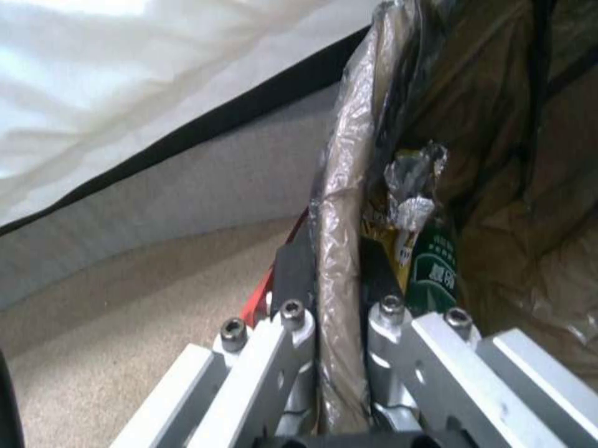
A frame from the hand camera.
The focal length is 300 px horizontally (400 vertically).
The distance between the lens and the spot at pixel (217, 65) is 27 cm.
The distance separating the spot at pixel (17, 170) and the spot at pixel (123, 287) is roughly 30 cm.
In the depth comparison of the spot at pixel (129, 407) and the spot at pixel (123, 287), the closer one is the spot at pixel (129, 407).
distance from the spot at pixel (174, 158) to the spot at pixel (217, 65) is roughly 18 cm
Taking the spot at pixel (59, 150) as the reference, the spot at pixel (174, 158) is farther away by 15 cm.
